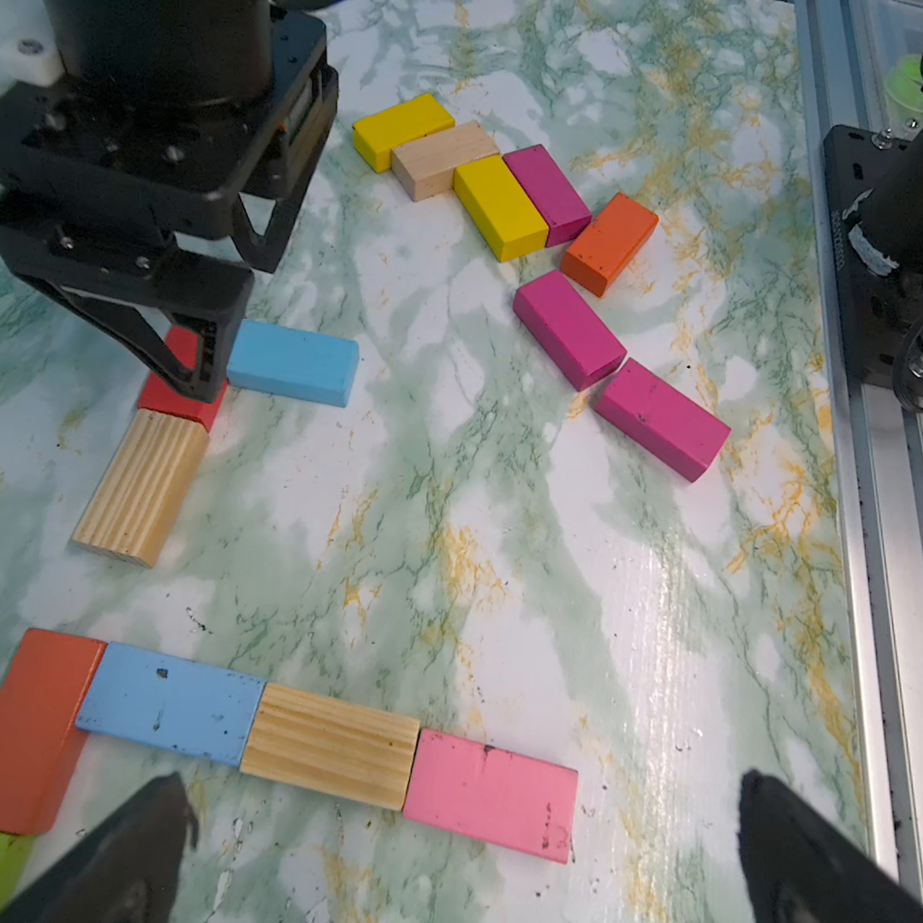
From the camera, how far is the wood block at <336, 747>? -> 20.8 centimeters.
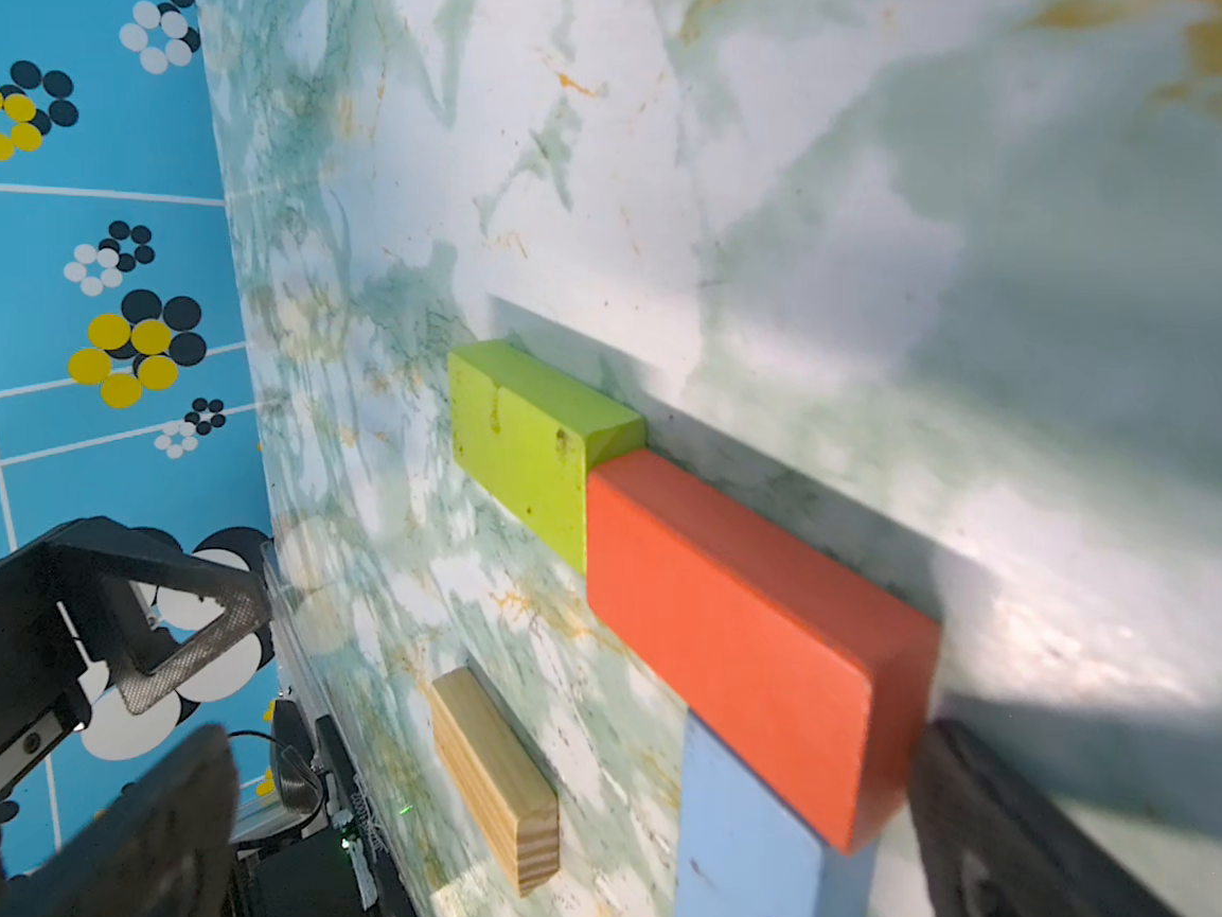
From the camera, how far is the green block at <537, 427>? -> 14.1 centimeters.
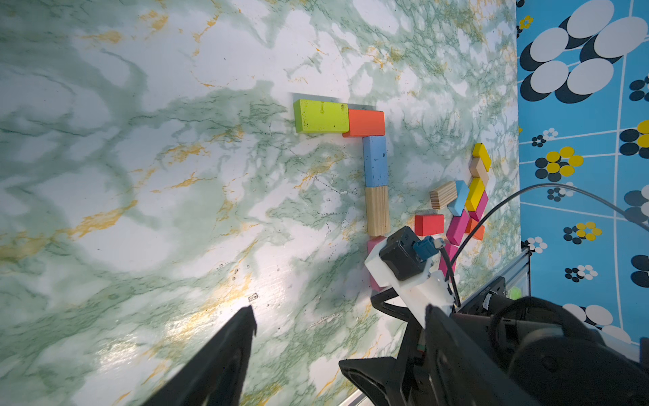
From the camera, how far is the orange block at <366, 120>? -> 27.7 centimeters.
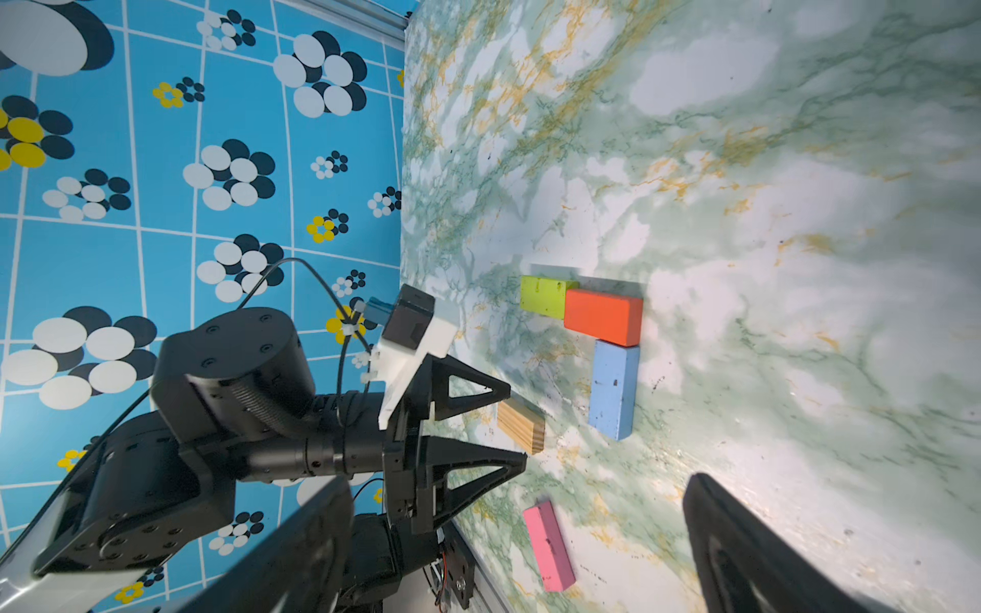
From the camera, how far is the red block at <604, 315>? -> 22.8 centimeters.
